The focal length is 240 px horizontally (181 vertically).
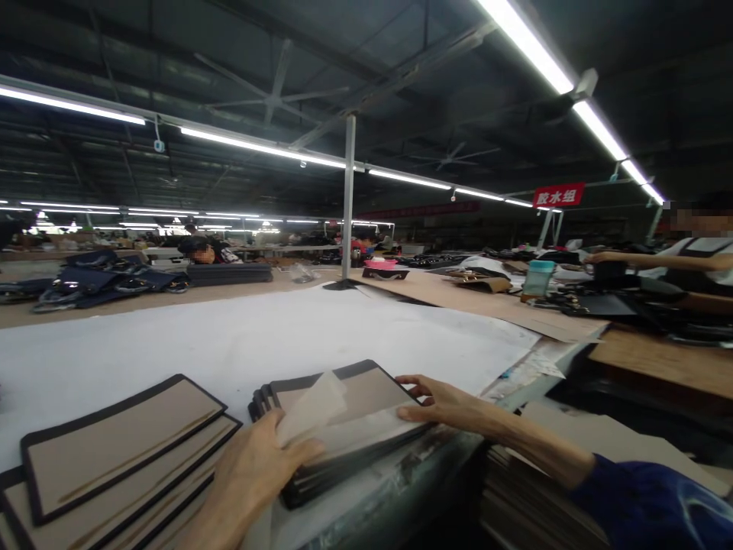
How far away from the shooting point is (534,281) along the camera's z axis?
1.059 metres

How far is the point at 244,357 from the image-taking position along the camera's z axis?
469 millimetres

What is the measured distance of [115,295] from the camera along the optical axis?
0.790 meters

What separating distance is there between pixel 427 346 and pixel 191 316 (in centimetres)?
71.5

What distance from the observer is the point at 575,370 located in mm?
731

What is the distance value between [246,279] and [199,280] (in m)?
0.248

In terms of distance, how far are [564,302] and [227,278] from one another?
4.907 feet

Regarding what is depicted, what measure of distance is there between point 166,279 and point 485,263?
210.4 centimetres

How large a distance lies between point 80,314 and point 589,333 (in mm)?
1555

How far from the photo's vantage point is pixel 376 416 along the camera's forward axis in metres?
0.307

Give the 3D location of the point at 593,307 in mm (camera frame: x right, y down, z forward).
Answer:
(715, 145, 936)

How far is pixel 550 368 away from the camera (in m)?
0.548

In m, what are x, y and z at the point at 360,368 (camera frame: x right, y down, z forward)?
(-0.014, 0.217, 0.415)

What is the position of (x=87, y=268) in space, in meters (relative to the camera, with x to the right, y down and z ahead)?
(-1.294, -0.041, 0.872)

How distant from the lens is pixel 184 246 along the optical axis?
1.477m

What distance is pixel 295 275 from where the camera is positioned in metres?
1.375

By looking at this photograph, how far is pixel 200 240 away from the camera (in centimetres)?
155.5

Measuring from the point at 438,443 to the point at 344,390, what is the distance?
0.177m
